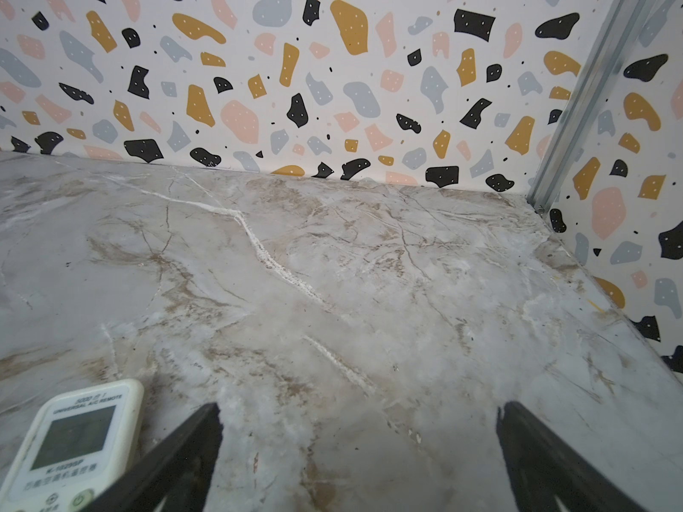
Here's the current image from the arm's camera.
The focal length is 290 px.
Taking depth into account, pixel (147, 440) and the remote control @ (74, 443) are 0.033 m apart.
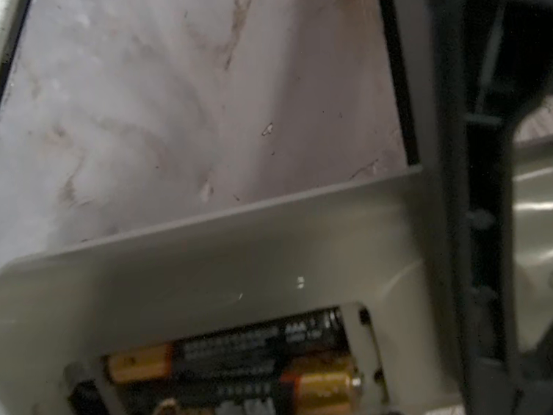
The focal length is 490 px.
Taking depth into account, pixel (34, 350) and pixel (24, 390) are 0.009 m apart.
